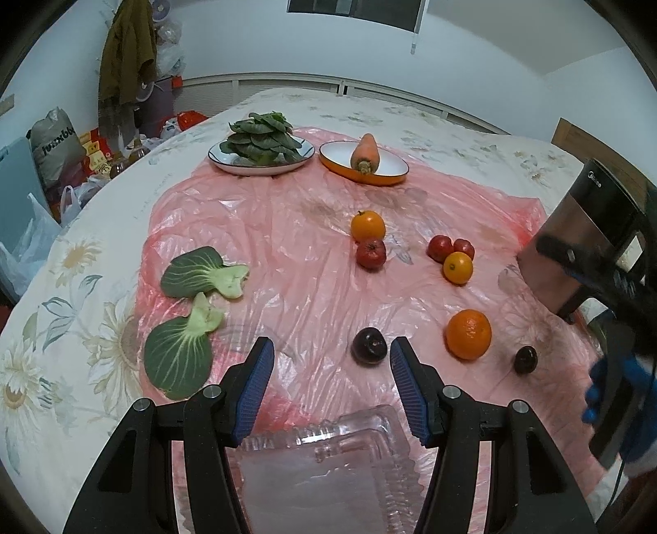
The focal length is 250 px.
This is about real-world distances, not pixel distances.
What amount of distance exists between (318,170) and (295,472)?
15.63 inches

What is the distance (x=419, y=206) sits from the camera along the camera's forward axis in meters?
0.365

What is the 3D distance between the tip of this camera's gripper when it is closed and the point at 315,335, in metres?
0.068

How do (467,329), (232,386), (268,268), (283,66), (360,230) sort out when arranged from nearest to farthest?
1. (232,386)
2. (467,329)
3. (268,268)
4. (360,230)
5. (283,66)

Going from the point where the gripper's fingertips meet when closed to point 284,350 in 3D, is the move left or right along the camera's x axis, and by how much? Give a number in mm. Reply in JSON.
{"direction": "left", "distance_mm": 34}

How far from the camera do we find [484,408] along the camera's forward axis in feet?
0.210

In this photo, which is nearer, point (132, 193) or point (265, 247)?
point (265, 247)

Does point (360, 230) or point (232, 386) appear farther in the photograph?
point (360, 230)

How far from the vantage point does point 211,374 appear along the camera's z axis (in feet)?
0.528

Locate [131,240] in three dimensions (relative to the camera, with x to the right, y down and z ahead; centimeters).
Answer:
(-24.2, -4.5, 23.5)

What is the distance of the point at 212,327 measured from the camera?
18.1 cm

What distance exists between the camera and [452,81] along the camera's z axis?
1304 millimetres

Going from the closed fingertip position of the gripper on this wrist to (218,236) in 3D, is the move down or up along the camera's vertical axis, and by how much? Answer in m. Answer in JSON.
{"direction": "up", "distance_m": 0.077}

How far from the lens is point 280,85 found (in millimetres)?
1461

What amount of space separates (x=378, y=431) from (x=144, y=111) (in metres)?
2.146

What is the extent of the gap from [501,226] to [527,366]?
0.306m

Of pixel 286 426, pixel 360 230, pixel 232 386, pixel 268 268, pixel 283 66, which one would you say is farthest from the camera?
pixel 283 66

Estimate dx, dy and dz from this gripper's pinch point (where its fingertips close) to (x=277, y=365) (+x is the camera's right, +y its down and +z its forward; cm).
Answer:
(-3.9, 3.0, 4.6)

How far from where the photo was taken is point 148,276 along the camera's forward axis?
19.1 cm

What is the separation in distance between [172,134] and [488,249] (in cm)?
188.8

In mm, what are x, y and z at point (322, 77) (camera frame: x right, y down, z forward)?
(-56, -1463, 1416)

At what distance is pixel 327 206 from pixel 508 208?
0.400 m

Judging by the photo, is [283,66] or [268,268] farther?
[283,66]

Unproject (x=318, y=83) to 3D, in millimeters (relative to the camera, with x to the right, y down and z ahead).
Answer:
(-87, -1428, 1453)

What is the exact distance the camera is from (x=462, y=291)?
261mm

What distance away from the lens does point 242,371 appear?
87mm

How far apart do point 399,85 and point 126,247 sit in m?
1.977
